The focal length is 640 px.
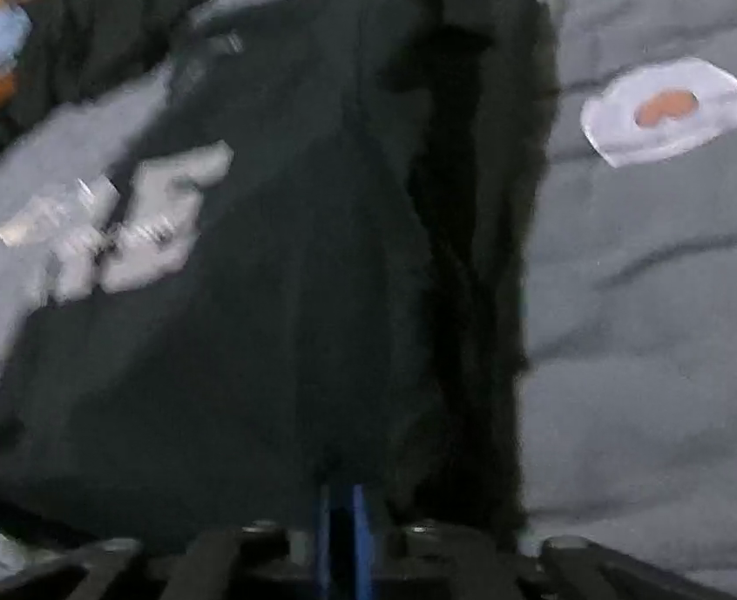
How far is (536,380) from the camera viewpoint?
18.3cm

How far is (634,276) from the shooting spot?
0.188m

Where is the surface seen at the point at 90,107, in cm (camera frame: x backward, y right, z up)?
(-62.9, -29.4, 21.0)

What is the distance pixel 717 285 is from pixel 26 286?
16.28 inches

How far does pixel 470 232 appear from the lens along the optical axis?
209mm

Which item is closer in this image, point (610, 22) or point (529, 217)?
point (529, 217)

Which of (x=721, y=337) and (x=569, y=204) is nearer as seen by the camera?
(x=721, y=337)

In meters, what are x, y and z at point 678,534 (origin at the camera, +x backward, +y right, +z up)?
(-0.135, 0.075, -0.054)

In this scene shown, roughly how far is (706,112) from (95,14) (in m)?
0.737

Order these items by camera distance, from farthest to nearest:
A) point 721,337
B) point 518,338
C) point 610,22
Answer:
1. point 610,22
2. point 518,338
3. point 721,337

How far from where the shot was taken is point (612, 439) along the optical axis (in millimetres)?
159

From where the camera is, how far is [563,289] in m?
0.199

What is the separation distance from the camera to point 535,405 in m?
0.178

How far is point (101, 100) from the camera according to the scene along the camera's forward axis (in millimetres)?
616

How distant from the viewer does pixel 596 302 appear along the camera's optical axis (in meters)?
0.189

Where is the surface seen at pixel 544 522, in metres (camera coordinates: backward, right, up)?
(-0.155, 0.045, -0.056)

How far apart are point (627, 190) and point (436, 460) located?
128 millimetres

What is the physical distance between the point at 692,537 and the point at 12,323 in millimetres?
398

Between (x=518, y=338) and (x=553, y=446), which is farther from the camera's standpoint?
(x=518, y=338)

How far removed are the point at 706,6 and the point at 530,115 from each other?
0.383 ft

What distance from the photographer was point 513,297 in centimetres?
20.6

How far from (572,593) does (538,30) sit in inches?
12.10

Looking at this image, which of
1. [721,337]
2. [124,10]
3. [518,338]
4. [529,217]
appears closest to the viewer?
[721,337]
